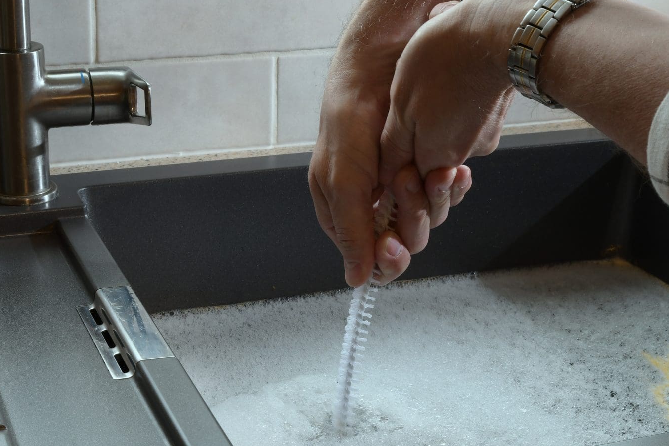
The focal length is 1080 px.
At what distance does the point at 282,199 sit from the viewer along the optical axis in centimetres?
108

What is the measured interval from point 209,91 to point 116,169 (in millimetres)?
125

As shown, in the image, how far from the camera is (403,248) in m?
0.84

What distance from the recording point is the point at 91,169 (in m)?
1.06

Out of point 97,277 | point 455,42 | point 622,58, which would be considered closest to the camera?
point 622,58

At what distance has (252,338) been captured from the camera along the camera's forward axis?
1.04m

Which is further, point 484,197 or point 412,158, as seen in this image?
point 484,197

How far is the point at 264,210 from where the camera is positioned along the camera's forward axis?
3.53 feet

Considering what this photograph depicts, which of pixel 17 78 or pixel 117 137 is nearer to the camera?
pixel 17 78

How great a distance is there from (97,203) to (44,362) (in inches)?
11.8

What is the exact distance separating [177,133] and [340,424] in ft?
1.20

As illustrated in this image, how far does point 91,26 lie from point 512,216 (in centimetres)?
48

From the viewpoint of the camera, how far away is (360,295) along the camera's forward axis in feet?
2.74

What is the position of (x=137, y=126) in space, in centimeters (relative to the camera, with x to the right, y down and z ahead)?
(-20, -10, 108)

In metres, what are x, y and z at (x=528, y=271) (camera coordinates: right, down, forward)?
(0.21, 0.05, 1.21)

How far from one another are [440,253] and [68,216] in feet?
1.35

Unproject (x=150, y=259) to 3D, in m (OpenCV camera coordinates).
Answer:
(-0.18, 0.03, 1.03)

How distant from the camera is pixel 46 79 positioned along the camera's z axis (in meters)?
0.90

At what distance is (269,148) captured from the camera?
1.15m

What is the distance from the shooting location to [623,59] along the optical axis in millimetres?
561

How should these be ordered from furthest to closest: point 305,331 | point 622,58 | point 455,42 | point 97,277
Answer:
point 305,331 > point 97,277 > point 455,42 > point 622,58

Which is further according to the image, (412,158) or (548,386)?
(548,386)

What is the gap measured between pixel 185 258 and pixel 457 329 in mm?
278
